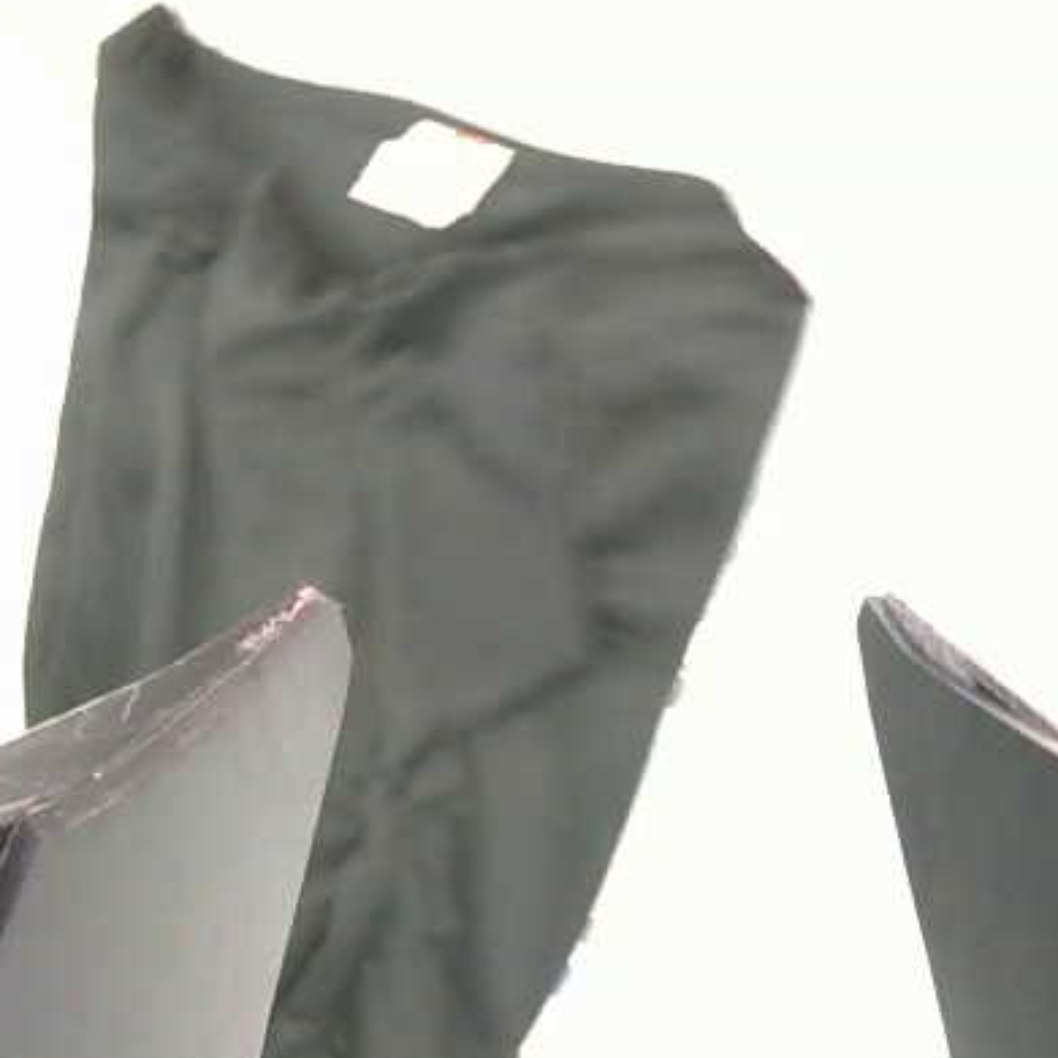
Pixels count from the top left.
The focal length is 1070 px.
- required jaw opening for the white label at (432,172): 1.4 inches
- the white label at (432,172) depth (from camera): 12.9 inches
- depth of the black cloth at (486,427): 13.0 inches
